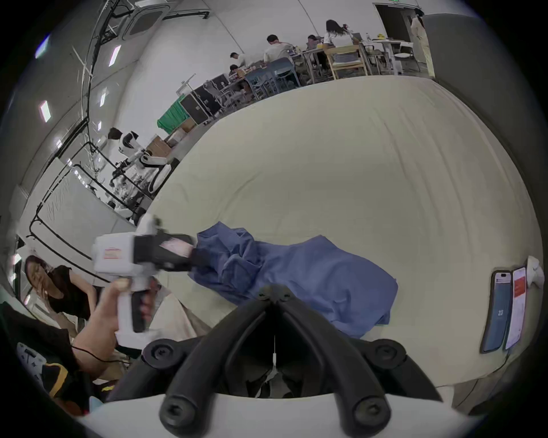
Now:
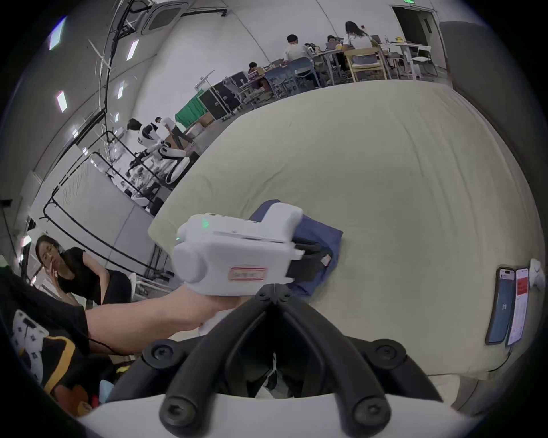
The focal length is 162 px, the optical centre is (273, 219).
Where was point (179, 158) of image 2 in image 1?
[160, 166]
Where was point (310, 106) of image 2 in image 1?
[288, 106]
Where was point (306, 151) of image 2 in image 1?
[282, 153]
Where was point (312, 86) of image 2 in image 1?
[292, 86]
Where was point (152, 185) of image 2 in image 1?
[136, 195]
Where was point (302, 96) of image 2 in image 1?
[282, 96]
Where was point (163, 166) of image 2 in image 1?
[145, 174]
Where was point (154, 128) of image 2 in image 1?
[134, 137]
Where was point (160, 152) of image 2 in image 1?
[141, 161]
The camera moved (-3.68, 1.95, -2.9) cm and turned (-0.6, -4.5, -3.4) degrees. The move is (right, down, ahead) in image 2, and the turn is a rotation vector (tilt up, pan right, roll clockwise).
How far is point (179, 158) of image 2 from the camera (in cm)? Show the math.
In image 1: (160, 166)
Lens distortion: too large to triangulate
Depth by eye ≈ 239.1 cm
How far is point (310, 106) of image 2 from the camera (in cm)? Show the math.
In image 1: (288, 106)
Lens distortion: too large to triangulate
Depth by eye ≈ 80.0 cm
